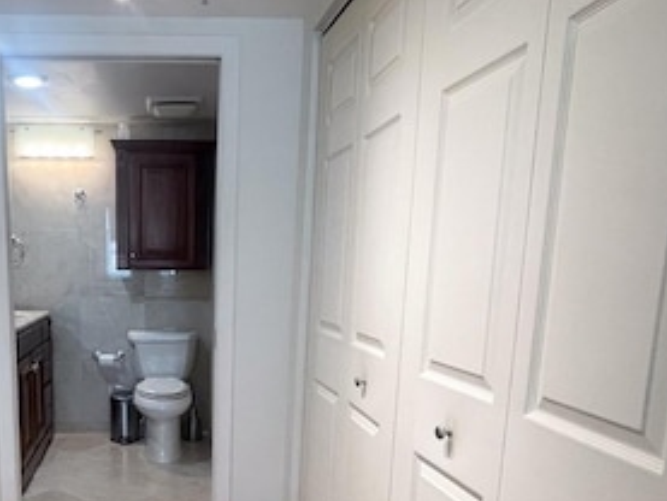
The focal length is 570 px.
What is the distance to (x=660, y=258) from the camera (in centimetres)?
83

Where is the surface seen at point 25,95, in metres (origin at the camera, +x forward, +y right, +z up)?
(3.30, -1.85, 0.94)

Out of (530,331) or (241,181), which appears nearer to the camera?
(530,331)

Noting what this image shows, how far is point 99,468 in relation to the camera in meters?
3.04

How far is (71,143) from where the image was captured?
384 centimetres

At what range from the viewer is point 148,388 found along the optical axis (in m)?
3.22

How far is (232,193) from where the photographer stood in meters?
2.31

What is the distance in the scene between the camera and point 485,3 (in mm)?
1291

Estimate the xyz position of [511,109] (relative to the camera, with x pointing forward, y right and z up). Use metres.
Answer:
(1.17, 0.27, 0.21)

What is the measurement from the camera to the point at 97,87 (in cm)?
317

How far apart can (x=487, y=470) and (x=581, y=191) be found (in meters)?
0.48

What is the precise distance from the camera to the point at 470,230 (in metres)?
1.25

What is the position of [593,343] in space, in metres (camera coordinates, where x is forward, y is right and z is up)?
(0.90, 0.33, -0.14)

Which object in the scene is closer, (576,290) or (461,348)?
(576,290)

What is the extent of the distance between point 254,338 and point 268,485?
65 cm

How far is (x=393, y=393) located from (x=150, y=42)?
1.62 metres

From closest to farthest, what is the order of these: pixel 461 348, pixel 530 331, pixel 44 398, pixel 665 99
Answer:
pixel 665 99, pixel 530 331, pixel 461 348, pixel 44 398

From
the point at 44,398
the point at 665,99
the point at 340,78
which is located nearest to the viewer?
the point at 665,99

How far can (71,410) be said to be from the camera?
3724 millimetres

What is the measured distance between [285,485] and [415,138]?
4.98 ft

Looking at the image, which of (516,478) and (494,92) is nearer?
(516,478)

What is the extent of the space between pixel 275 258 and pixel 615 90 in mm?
1538

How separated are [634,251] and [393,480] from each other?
0.82m
